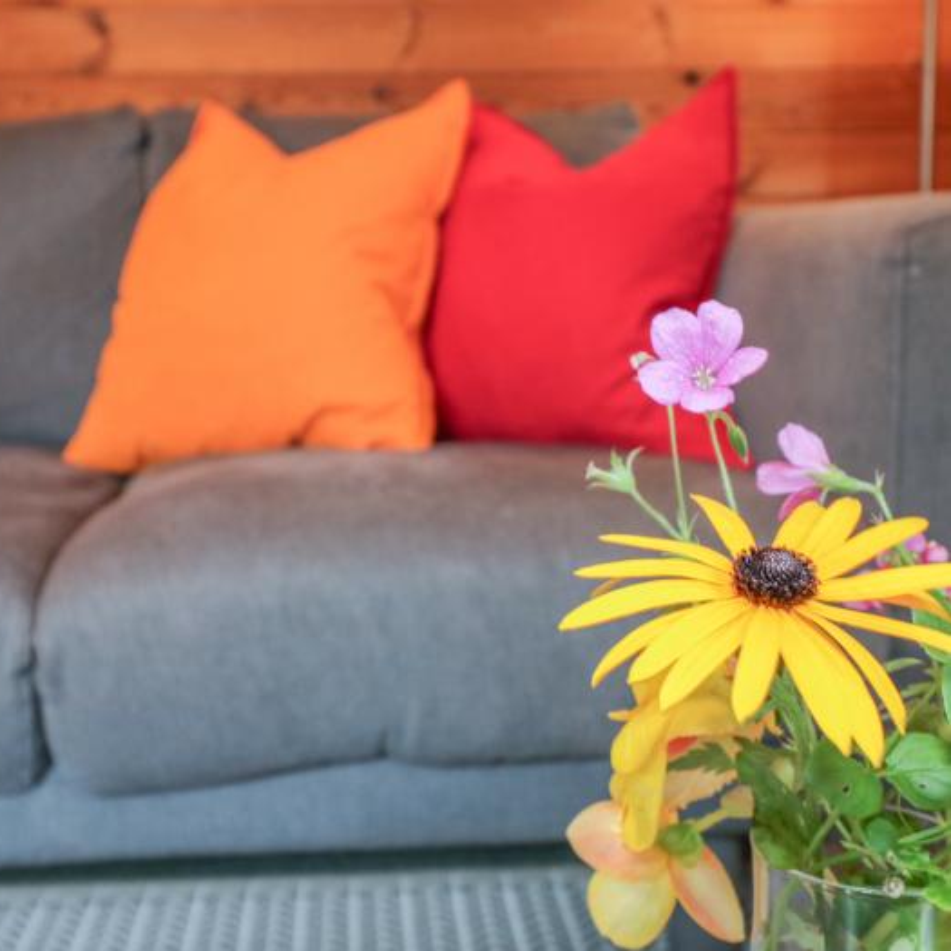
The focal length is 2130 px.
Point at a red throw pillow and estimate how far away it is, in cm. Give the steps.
Location: (576, 278)
Edges: (471, 437), (725, 71)
Size in pixels = √((725 - 471)² + (437 - 71)²) = 446 px
True size ≈ 55.0 cm
Depth = focal length × true size / size in pixels = 2130 × 55.0 / 446 = 262.7 cm
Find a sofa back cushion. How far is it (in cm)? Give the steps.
Location: (319, 129)
Edges: (153, 136), (638, 125)
Size in pixels = √((638 - 153)² + (136 - 125)²) = 485 px
True size ≈ 67.0 cm
Depth = focal length × true size / size in pixels = 2130 × 67.0 / 485 = 294.2 cm
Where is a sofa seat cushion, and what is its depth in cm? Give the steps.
Location: (330, 618)
Edges: (42, 656), (710, 482)
Size in pixels = √((710 - 42)² + (656 - 482)²) = 690 px
True size ≈ 71.6 cm
Depth = focal length × true size / size in pixels = 2130 × 71.6 / 690 = 221.0 cm
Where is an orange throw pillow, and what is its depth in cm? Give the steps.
Location: (278, 296)
Edges: (86, 466), (470, 104)
Size in pixels = √((470 - 86)² + (466 - 104)²) = 528 px
True size ≈ 66.5 cm
Depth = focal length × true size / size in pixels = 2130 × 66.5 / 528 = 268.3 cm
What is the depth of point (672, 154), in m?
2.656
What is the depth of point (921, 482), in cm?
225.5
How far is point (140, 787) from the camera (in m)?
2.252
